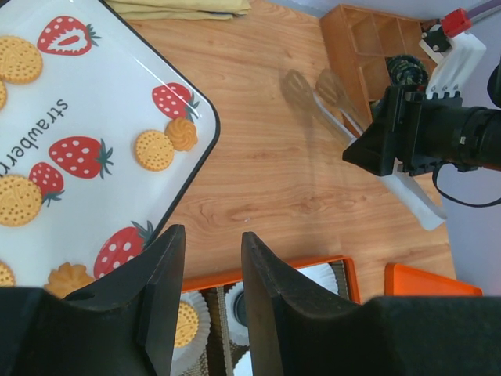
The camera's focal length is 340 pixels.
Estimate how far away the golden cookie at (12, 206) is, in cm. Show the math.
Real size ≈ 4.7 cm
Endpoints: (12, 175), (12, 225)
Size in the image = 225 - 175 = 50 px
Distance = focal length * real size / size in the image = 340 * 4.7 / 50 = 32.0 cm
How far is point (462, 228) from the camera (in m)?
0.751
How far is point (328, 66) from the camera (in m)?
0.602
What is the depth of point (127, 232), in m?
0.370
